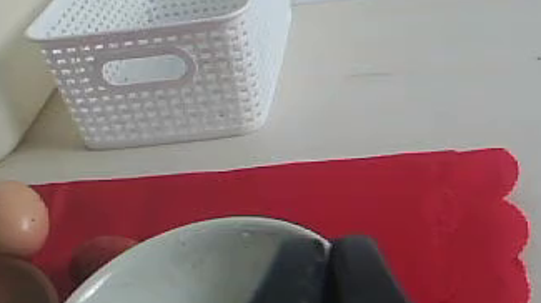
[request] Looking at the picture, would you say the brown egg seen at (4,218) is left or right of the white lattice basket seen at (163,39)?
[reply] left
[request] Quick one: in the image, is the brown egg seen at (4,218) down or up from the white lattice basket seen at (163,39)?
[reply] down
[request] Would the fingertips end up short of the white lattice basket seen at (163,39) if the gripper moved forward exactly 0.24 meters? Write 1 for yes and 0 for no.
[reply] 1
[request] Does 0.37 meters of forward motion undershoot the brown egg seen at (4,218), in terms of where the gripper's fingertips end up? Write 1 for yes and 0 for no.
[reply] 0
